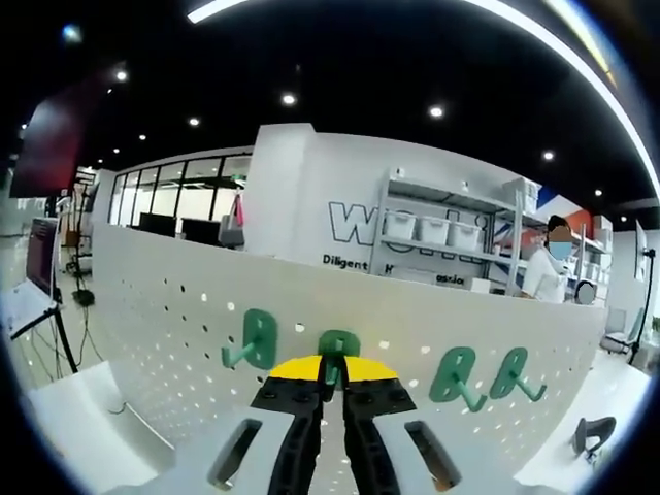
depth of pixel 254,205 = 2.44 m
point-to-point distance pixel 439,112–pixel 195,163 = 4.22 m
pixel 366,244 vs pixel 377,225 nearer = Pixel 377,225
pixel 443,236 / pixel 364,263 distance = 0.99 m
pixel 439,112 range from camera = 1.67 m
pixel 364,263/pixel 195,163 farther from lens = Pixel 195,163
pixel 443,236 depth estimate = 1.83 m
dist pixel 377,225 to pixel 366,244 = 0.68 m
